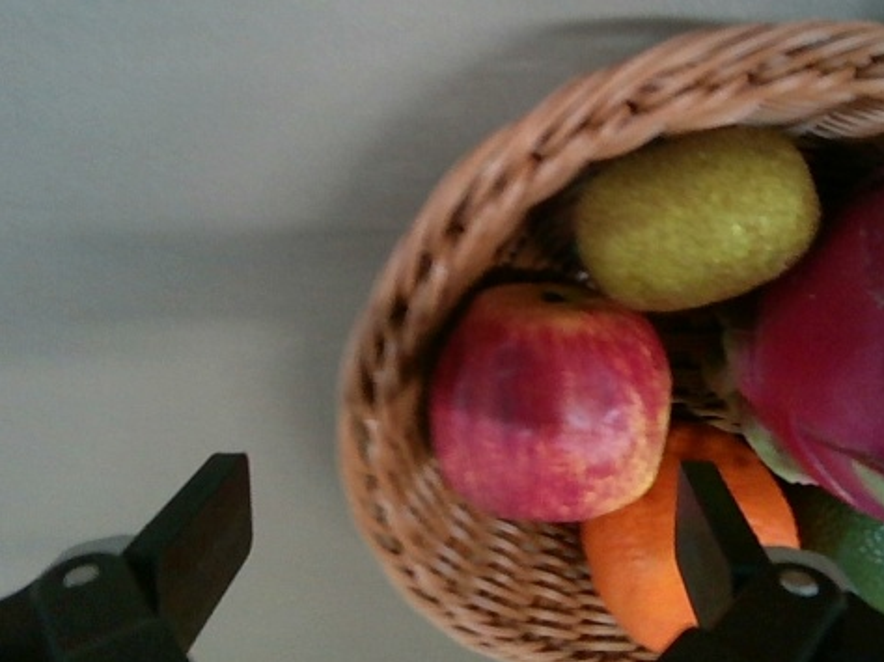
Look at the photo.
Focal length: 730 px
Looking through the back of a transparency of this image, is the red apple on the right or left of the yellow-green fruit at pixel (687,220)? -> Right
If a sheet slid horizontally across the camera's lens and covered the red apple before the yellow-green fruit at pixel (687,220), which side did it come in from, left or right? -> Left
